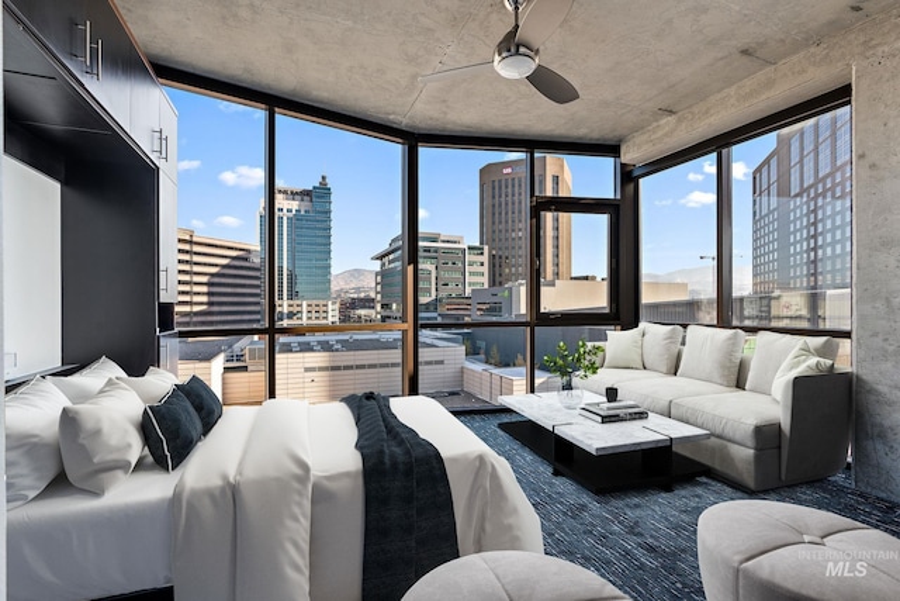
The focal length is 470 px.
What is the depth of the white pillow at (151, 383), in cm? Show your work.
Opposite edges: (118, 376), (150, 405)
Real size ≈ 20.3 cm
Size in the image = √((150 − 118)² + (405 − 376)²) = 43 px
Distance from the camera = focal length × real size / size in the image = 470 × 20.3 / 43 = 221.9 cm
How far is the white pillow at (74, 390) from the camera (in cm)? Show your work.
Opposite edges: (47, 378), (108, 378)
Real size ≈ 27.7 cm
Size in the image = 108 − 47 = 61 px
Distance from the camera = focal length × real size / size in the image = 470 × 27.7 / 61 = 213.4 cm
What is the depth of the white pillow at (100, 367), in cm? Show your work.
Opposite edges: (73, 374), (126, 375)
Real size ≈ 28.7 cm
Size in the image = √((126 − 73)² + (375 − 374)²) = 53 px
Distance from the camera = focal length × real size / size in the image = 470 × 28.7 / 53 = 254.5 cm
